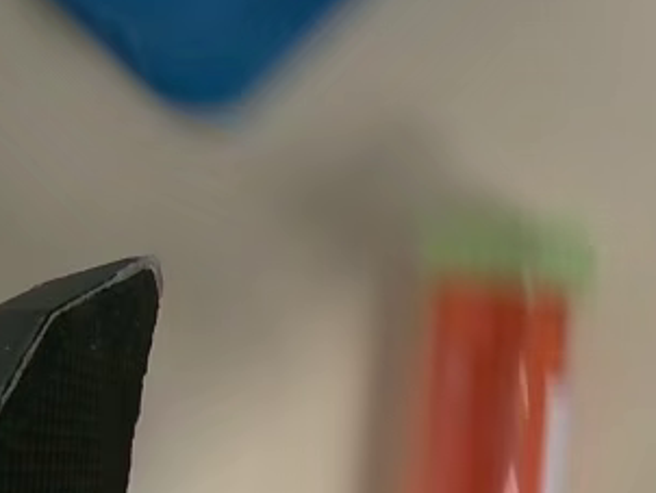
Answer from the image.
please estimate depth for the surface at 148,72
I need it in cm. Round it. 19
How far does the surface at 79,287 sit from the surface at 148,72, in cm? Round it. 11
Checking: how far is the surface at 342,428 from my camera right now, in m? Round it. 0.17
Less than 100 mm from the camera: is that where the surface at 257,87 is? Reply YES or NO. NO
